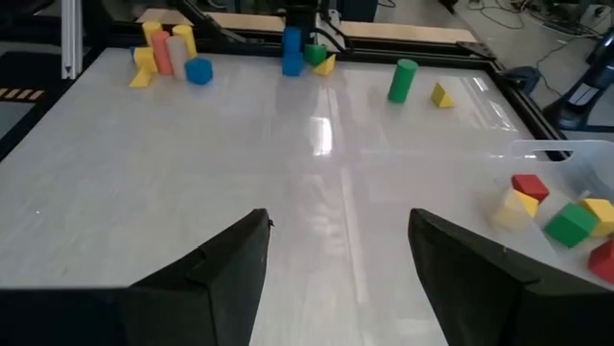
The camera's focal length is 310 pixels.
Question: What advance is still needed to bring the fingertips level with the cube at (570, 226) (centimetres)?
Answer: roughly 19.7 centimetres

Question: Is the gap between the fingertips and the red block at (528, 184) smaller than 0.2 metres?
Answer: no

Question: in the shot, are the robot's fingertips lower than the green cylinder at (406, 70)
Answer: yes

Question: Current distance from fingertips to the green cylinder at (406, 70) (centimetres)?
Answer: roughly 43.2 centimetres

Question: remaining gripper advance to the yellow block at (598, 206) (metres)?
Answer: roughly 0.214 metres

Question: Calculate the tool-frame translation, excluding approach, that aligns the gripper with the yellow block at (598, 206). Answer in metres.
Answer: 0.313 metres to the right / 0.100 metres down

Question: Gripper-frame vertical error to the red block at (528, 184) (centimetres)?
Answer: 8.2 centimetres down

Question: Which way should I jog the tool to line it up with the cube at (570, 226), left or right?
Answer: right

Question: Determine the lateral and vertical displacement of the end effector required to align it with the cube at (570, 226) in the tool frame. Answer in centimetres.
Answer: 27.4 centimetres to the right / 11.5 centimetres down

